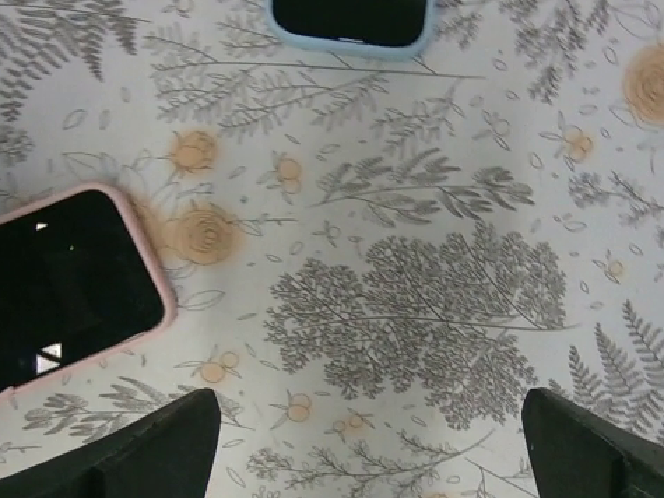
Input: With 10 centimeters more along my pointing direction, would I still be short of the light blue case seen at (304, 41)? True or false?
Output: True.
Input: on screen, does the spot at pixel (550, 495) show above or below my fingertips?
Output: Below.
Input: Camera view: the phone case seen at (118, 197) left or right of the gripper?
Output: Left.
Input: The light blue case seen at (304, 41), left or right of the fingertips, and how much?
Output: Left 1.1 inches.
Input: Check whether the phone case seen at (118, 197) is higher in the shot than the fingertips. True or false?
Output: True.
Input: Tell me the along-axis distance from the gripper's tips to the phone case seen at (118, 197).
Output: Approx. 5.0 inches.
